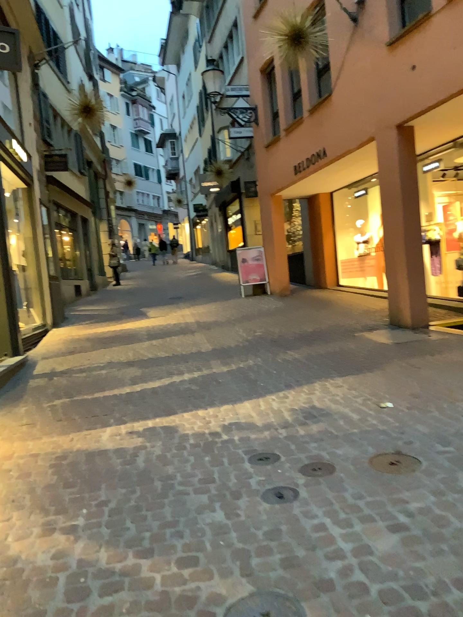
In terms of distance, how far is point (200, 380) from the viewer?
484 cm

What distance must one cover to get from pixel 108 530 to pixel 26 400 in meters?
2.68

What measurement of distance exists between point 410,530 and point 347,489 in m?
0.44

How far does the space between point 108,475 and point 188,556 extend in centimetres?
99

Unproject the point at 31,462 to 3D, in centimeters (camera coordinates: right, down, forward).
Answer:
(-125, 101, 321)

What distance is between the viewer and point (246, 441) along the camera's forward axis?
333 centimetres

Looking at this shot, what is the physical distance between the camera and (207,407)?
4.08 metres

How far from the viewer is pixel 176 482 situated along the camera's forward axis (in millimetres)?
2793

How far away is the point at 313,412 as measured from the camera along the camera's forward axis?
3.77 metres

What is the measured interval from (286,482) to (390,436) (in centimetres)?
87

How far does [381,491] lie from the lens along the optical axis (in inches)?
99.2

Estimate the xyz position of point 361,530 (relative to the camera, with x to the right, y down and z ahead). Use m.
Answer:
(0.57, 0.99, 2.21)

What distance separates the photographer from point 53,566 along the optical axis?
6.90ft

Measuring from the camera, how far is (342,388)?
428 cm

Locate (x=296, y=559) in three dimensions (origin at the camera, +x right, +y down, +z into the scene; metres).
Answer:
(0.27, 1.04, 2.06)

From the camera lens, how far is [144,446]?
11.0 feet
